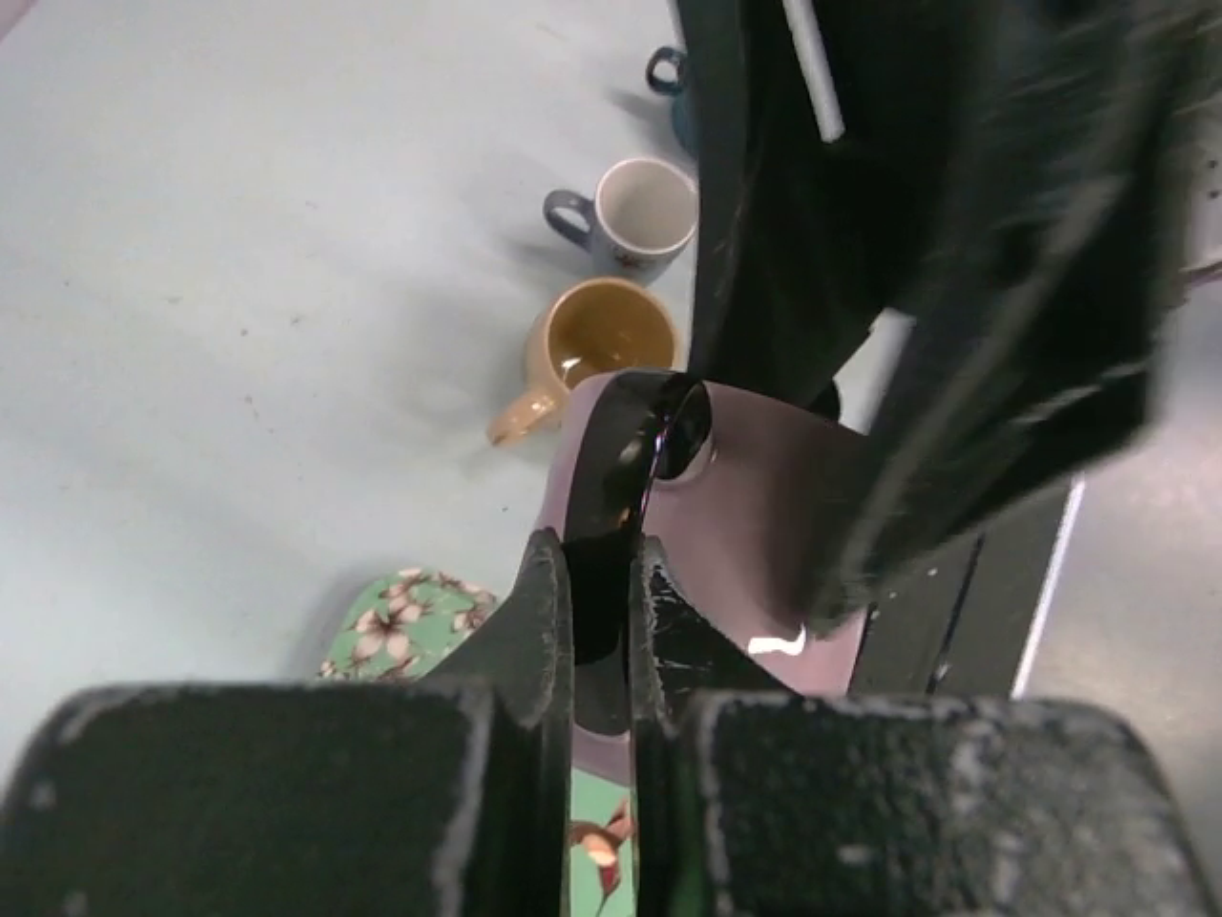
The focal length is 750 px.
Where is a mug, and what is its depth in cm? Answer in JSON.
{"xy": [638, 218], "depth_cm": 49.1}
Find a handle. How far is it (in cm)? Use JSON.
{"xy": [562, 199], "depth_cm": 51.2}
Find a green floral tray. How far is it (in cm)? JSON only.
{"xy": [417, 612], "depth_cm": 47.6}
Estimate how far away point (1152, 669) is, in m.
0.565
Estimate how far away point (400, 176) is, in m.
0.537
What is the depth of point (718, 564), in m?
0.154
